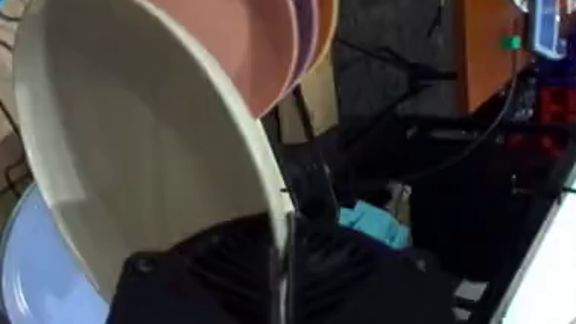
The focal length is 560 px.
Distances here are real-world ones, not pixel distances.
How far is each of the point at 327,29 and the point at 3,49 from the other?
0.223 meters

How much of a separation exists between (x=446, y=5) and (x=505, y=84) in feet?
5.548

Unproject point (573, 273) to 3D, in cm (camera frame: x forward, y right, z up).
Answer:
(234.3, 119.5, -46.7)

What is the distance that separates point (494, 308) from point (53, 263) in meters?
1.346

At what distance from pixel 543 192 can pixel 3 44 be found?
188.2 cm

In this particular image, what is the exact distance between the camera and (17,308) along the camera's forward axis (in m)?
0.359

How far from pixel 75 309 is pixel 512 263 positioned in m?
1.478

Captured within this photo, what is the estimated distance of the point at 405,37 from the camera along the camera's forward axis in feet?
9.375

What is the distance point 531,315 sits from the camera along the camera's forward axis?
70.69 inches

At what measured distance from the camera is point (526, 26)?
68.52 inches

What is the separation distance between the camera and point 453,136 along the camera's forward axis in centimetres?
268.5

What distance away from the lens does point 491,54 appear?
151.0cm

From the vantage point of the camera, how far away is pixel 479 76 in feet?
4.774

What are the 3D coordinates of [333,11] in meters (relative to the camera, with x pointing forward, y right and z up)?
(0.392, 0.031, 0.105)

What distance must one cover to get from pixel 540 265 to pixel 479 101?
0.696 metres

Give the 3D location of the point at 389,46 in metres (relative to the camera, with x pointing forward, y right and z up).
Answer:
(2.733, 0.491, 0.560)

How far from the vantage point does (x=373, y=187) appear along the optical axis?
2.302 meters

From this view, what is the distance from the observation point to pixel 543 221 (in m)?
1.786
